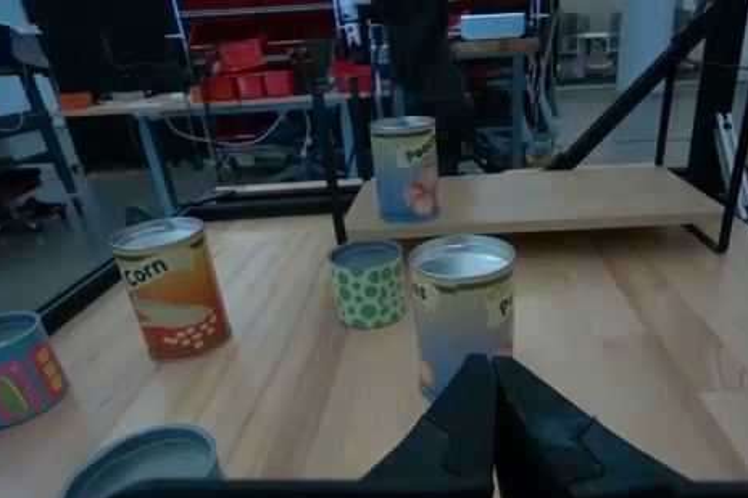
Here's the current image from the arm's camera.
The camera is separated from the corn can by 0.401 m.
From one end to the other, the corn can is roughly 0.115 m.
